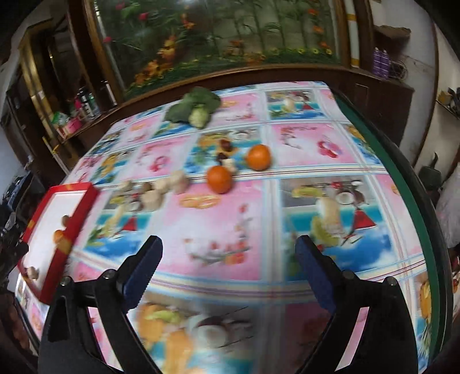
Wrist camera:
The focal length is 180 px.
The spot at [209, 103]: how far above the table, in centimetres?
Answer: 3.7 cm
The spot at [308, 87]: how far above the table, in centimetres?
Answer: 3.0 cm
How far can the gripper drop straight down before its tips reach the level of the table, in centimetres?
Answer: 4.1 cm
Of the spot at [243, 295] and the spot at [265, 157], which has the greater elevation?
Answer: the spot at [265, 157]
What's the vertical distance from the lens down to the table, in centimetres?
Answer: 15.8 cm
